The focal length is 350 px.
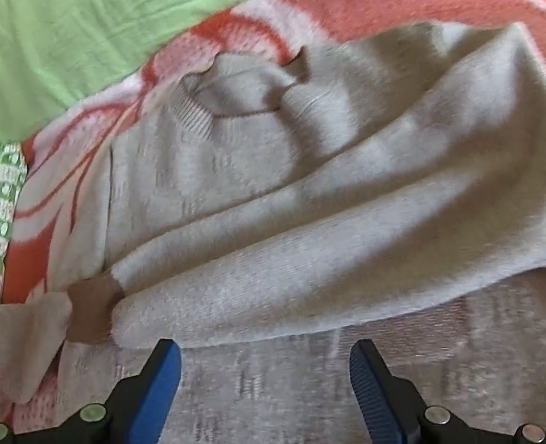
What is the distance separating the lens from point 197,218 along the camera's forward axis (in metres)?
0.306

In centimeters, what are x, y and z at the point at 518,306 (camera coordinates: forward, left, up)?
(15.0, -13.2, -4.1)

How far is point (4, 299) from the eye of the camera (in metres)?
0.470

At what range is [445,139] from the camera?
0.684 ft

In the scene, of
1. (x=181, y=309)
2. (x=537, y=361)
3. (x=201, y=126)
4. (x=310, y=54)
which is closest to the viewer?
(x=537, y=361)

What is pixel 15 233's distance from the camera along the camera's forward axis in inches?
19.92

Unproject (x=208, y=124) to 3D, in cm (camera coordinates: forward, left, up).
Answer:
(31.7, 6.0, 9.2)

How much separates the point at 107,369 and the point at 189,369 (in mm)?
100

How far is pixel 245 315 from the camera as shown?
9.29 inches

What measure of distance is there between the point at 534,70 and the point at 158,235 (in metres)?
0.334

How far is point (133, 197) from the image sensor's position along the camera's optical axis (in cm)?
34.3

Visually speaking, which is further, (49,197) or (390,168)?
(49,197)

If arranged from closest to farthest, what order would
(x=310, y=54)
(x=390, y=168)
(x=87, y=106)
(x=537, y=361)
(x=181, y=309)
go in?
(x=537, y=361), (x=390, y=168), (x=181, y=309), (x=310, y=54), (x=87, y=106)

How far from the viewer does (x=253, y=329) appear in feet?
0.758

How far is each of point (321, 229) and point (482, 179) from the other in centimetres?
10.8

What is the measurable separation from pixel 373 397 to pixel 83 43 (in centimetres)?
48.1

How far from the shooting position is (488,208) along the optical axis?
0.175 meters

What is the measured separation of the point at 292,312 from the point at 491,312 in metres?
0.124

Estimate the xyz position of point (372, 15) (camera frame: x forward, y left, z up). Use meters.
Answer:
(0.291, -0.096, 0.204)

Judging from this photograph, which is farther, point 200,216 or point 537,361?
point 200,216

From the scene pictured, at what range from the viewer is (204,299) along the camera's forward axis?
0.248m

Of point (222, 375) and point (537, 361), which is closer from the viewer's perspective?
point (537, 361)

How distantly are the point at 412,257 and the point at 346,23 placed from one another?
24.3 cm
